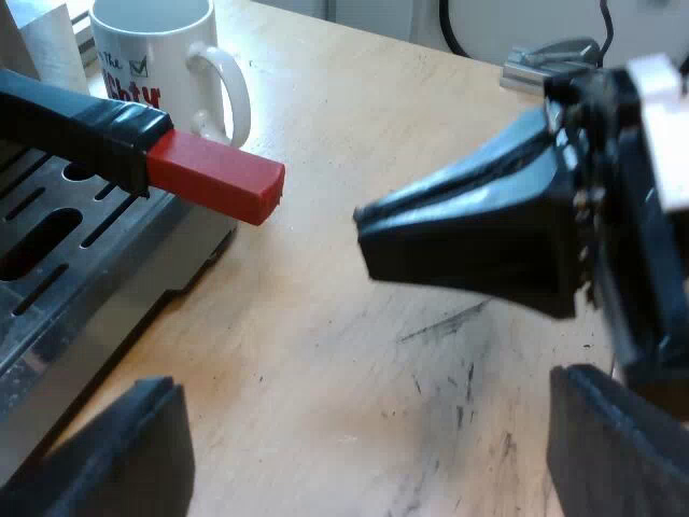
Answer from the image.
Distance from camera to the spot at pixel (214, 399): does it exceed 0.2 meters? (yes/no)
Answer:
Yes.
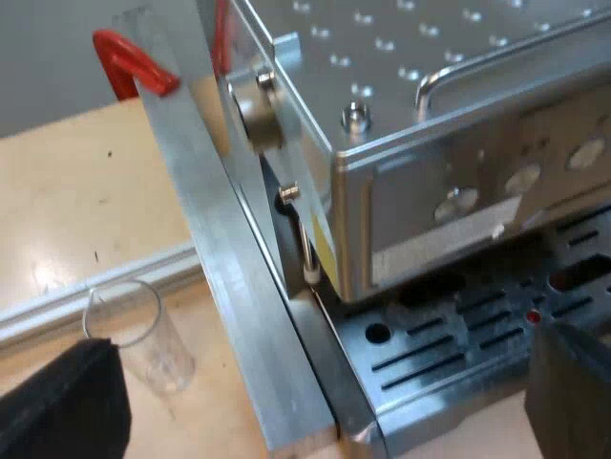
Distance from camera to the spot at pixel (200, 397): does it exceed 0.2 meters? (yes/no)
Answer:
Yes.
